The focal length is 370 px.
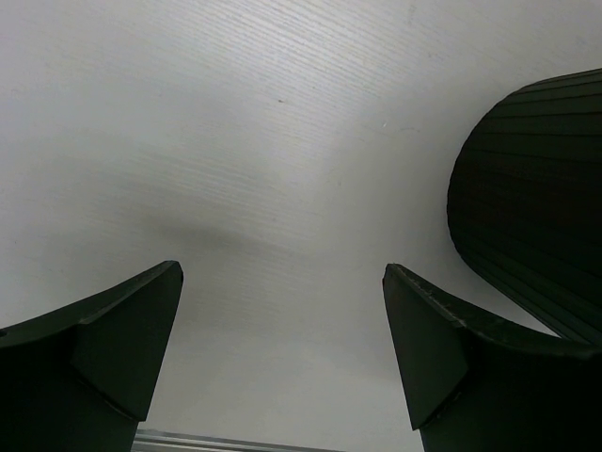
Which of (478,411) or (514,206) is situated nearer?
(478,411)

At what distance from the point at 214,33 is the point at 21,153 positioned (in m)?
0.147

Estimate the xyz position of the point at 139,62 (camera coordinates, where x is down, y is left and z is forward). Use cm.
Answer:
(-10.6, 9.8, 23.3)

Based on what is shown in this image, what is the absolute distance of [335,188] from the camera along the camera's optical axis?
285 mm

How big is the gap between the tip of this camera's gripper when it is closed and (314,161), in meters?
0.144

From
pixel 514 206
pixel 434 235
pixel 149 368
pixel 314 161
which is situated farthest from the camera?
pixel 434 235

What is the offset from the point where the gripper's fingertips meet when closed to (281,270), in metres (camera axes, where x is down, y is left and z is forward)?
(0.016, 0.004, 0.147)

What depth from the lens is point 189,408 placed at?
31.8cm

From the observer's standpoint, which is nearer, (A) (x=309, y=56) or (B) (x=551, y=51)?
(A) (x=309, y=56)

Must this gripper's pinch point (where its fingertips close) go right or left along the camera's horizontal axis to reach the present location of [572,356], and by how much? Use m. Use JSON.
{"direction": "right", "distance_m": 0.043}

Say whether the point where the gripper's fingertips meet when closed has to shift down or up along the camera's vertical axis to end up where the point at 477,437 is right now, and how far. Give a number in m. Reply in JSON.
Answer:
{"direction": "down", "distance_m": 0.027}

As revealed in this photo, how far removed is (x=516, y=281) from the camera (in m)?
0.243

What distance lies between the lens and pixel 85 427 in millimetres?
83

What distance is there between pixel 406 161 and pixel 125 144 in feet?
0.676

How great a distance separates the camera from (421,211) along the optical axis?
306 mm

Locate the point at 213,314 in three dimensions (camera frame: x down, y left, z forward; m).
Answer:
(0.068, 0.064, 0.296)

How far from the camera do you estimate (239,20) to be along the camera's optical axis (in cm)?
23.7

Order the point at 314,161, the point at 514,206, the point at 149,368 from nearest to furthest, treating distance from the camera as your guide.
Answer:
the point at 149,368 → the point at 514,206 → the point at 314,161

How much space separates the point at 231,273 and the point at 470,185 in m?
0.194

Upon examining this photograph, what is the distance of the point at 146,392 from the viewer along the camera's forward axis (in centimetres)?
11.7

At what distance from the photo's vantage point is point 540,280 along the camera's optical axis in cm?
21.7

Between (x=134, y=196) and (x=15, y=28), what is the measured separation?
0.116 m

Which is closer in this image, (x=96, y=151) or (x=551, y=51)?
(x=96, y=151)

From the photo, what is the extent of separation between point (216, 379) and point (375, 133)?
0.792 feet

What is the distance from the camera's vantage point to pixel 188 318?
293mm

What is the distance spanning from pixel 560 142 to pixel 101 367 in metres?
0.243

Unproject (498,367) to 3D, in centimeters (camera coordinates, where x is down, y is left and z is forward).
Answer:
(2.5, -3.7, 6.7)
